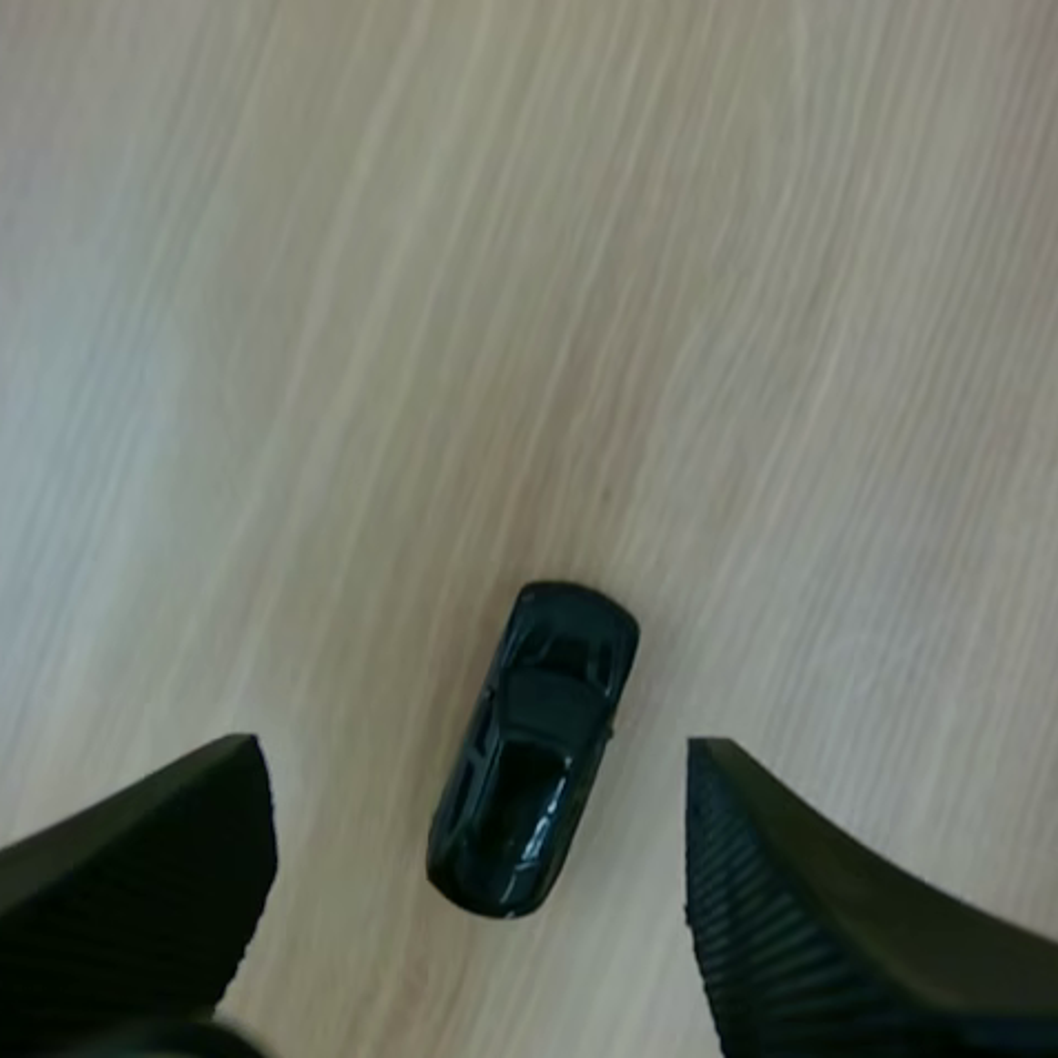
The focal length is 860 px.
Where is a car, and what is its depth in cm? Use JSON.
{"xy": [531, 746], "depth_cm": 16.9}
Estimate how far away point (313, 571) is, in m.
0.186
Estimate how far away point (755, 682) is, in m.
0.194
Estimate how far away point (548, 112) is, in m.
0.189
